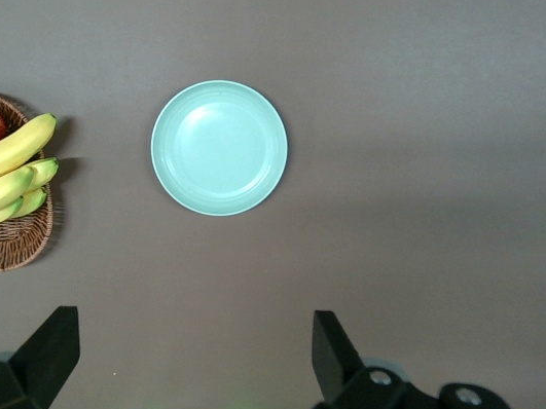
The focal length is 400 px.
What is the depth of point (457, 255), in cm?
62.3
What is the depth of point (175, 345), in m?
0.674
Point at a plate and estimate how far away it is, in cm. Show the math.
Pixel: (219, 136)
Edge pixels: (151, 147), (287, 147)
Apparent size = 287 − 151 = 136 px
True size ≈ 19.8 cm
Distance from the camera = focal length × true size ÷ apparent size = 400 × 19.8 ÷ 136 = 58.2 cm
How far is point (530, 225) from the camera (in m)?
0.610
